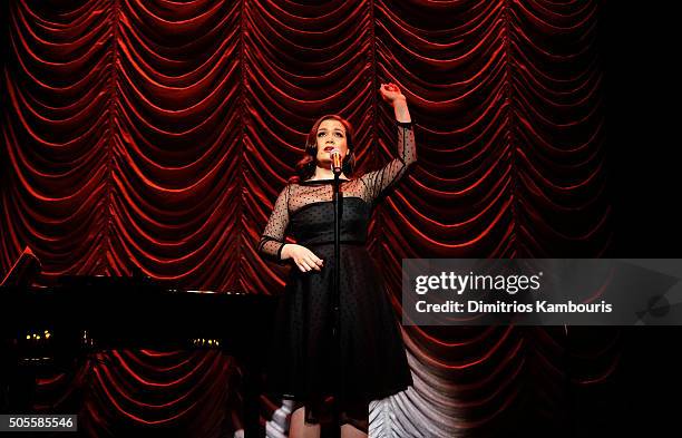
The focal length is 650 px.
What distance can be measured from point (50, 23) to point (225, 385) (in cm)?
285

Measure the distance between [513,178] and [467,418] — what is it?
1.56 metres

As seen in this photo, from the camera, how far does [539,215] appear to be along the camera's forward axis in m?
4.30

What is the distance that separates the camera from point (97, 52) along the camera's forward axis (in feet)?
15.1

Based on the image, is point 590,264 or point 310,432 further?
point 590,264

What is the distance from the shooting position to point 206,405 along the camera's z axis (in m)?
4.05

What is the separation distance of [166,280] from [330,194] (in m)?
2.06

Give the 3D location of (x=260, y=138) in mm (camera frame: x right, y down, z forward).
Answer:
(-539, -536, 4371)

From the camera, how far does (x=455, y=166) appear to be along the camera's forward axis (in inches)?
170

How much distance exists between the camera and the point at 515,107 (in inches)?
174

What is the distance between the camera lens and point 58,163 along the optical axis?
4469 mm

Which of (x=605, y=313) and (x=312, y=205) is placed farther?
(x=605, y=313)

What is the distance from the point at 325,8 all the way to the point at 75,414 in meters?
3.14

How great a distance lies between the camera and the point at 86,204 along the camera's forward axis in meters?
4.35

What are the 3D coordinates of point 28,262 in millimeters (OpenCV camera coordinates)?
(-1347, 187, 2822)

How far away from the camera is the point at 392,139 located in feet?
14.2

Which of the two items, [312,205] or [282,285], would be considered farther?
[282,285]

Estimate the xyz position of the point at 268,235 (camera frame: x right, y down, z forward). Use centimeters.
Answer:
(-29, 7, 261)

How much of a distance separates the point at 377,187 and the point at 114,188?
241 cm

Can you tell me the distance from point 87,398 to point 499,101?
3284 mm

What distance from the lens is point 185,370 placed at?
13.5 feet
